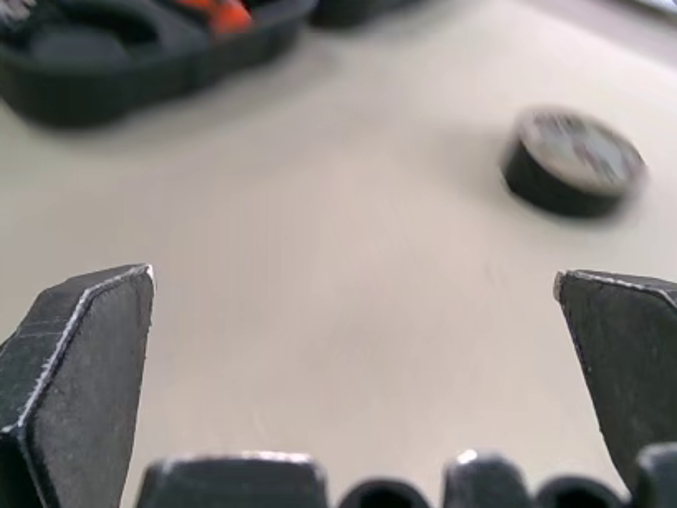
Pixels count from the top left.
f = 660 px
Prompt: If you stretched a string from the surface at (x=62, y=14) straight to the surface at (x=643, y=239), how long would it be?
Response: 232 millimetres

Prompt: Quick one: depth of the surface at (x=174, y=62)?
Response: 238 millimetres

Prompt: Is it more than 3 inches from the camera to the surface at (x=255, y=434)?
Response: yes

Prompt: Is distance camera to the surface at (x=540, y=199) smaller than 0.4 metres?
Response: yes

